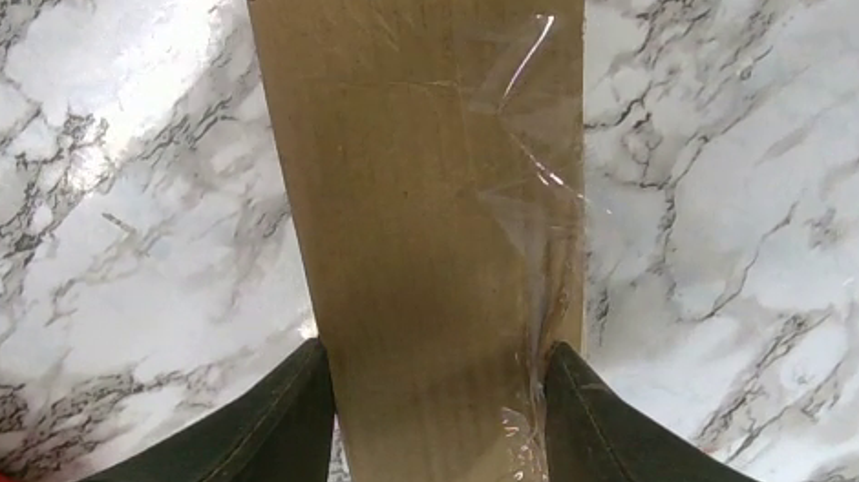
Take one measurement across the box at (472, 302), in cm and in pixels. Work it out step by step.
True size ≈ 5.1 cm
Endpoints: (318, 324), (582, 288)
Size in the image = √((582 − 318)² + (324 − 288)²) = 266 px
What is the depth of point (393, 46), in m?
0.11
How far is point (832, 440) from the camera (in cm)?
32.1
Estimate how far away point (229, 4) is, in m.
0.20
